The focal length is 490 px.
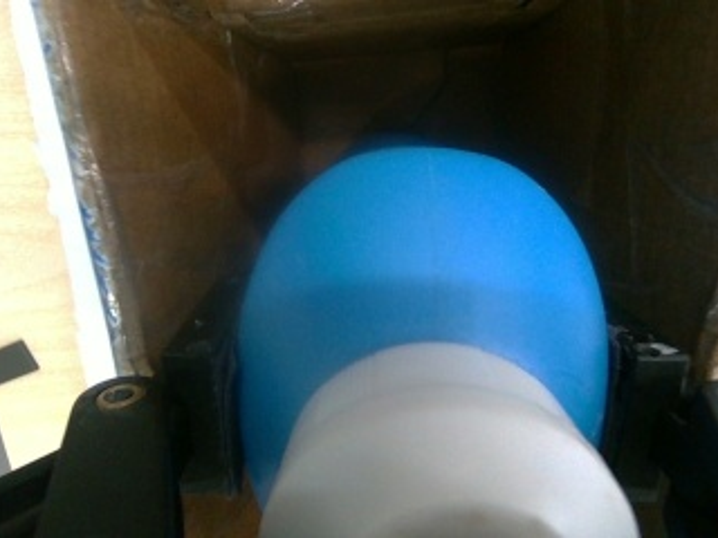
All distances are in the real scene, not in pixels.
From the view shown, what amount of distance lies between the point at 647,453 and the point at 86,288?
0.271 metres

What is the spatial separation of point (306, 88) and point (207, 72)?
0.113 meters

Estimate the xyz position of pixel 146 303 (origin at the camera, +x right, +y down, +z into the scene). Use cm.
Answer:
(-3.1, 0.5, 7.1)

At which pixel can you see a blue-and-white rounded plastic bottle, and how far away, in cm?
(422, 303), 7.0 cm

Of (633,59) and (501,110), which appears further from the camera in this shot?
(501,110)

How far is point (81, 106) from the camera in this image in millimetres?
70

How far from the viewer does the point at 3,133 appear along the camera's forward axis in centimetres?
25.0

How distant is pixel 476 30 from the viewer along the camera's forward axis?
0.178m

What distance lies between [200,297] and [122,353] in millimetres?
23

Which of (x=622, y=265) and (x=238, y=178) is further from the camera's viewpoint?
(x=238, y=178)

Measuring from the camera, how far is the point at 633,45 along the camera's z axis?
100 mm

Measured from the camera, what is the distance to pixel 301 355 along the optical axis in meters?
0.073

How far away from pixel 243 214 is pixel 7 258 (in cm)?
21.4

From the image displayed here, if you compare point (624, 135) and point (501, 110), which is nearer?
point (624, 135)

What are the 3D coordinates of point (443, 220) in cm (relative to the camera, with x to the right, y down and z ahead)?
(1.3, -0.7, 7.3)

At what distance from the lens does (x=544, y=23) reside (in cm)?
15.6

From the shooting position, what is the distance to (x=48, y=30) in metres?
0.067

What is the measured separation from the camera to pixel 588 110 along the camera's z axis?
12.3cm
